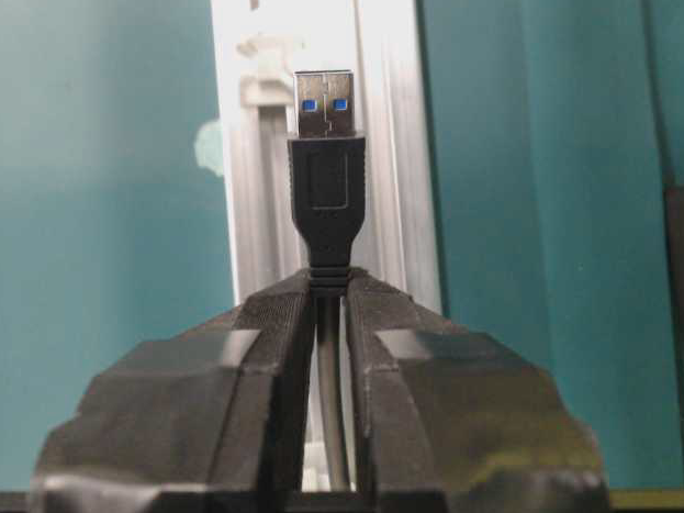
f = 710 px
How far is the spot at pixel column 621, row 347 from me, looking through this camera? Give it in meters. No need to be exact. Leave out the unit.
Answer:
0.24
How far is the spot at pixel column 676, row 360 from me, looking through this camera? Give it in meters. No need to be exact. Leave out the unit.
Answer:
0.24
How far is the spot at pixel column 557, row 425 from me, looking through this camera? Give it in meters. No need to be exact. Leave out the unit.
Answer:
0.08
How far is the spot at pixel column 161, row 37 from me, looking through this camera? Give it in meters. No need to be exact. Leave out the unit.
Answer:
0.22
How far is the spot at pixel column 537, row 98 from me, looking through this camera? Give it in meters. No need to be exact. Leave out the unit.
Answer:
0.24
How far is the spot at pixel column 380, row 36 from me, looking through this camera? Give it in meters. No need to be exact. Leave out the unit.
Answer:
0.21
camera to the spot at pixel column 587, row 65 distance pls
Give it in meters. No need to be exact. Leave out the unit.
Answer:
0.24
